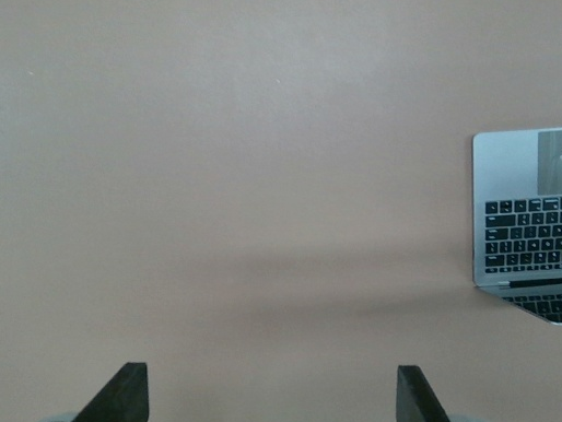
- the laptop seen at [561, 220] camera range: 54.9 centimetres
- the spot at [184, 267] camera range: 60.4 centimetres
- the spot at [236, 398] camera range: 62.9 centimetres
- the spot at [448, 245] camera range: 57.1 centimetres
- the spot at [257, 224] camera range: 58.6 centimetres
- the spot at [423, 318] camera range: 58.9 centimetres
